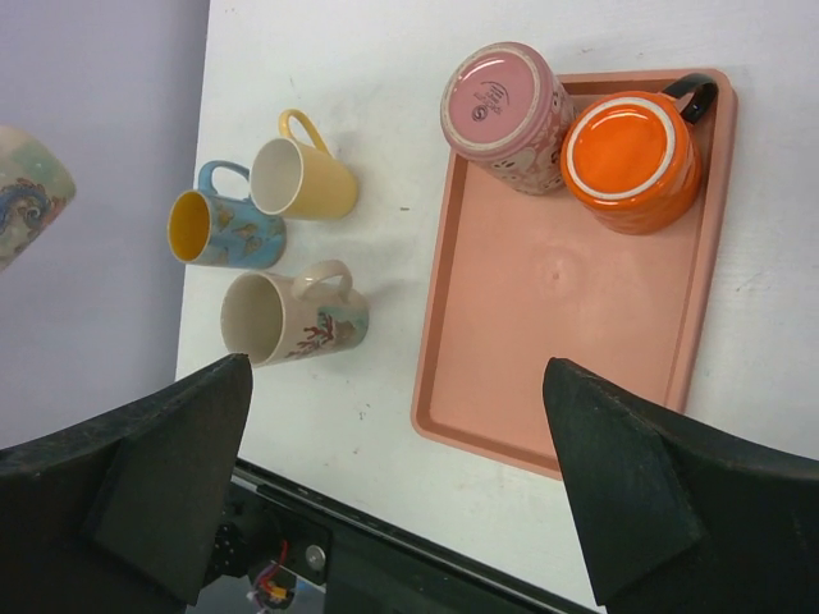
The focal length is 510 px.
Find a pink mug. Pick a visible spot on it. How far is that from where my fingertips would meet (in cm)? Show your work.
Where the fingertips would meet: at (397, 368), depth ≈ 14.9 cm
Pink mug: at (507, 111), depth ≈ 34.9 cm
Forward = object depth - fingertip depth = 34.9 - 14.9 = 20.0 cm
Right of the fingertips ≈ 7.3 cm
Down from the fingertips ≈ -15.3 cm
Distance = √(forward² + right² + down²) = √(20.0² + 7.3² + (-15.3)²) = 26.2 cm
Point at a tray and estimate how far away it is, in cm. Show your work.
Pixel: (535, 284)
Edges: (438, 243), (710, 285)
Span in the image = √((710 - 438)² + (285 - 243)²) = 275 px
Actual span ≈ 23.2 cm
Distance from the camera = focal length × actual span / span in the image = 510 × 23.2 / 275 = 43.0 cm
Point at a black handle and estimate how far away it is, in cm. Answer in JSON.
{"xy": [700, 83], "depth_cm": 34.9}
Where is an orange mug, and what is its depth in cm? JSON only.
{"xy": [630, 156], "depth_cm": 33.3}
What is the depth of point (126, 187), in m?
0.727
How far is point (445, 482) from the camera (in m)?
0.515
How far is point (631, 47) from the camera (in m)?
0.428
